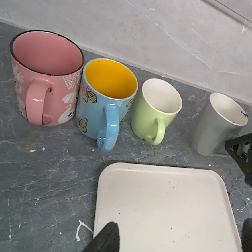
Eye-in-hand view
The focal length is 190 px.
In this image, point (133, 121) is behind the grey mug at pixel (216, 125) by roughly 3.4 inches.
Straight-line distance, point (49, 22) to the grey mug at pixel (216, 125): 17.5 inches.
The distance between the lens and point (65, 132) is 15.1 inches.
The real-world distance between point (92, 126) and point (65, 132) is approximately 2.3 inches.
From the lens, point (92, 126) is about 13.9 inches away.
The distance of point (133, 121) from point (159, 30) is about 10.1 inches.
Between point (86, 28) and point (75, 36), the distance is 1.5 inches.
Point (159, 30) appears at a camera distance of 19.7 inches.
